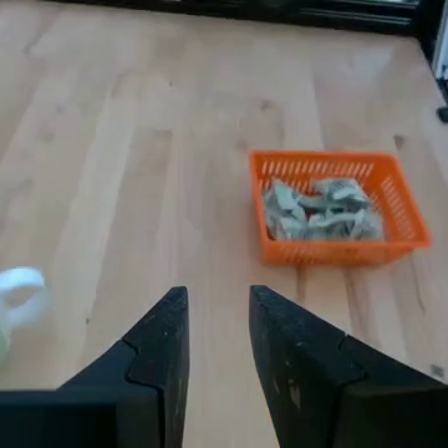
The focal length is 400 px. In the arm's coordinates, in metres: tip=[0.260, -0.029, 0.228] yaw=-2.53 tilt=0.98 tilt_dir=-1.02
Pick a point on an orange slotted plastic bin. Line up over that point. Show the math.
Orange slotted plastic bin: at (298, 167)
Where the gripper would land: (165, 440)
Gap right in the image ≈ 0.130 m
Gap up in the image ≈ 0.250 m
Image right, in the arm's axes = (cos(yaw), sin(yaw)) = (cos(-2.53), sin(-2.53)) = (-0.819, -0.574)
Image up, in the arm's axes = (-sin(yaw), cos(yaw)) = (0.574, -0.819)
Move = gap right × image right + gap up × image up = 0.130 × (-0.819, -0.574) + 0.250 × (0.574, -0.819) = (0.037, -0.279) m
New position = tip + move = (0.260, -0.029) + (0.037, -0.279) = (0.297, -0.308) m
Length of the move = √(0.037² + (-0.279)²) = 0.281 m
Lined up to begin with (within 0.02 m)? 0.281 ≥ 0.02, so no
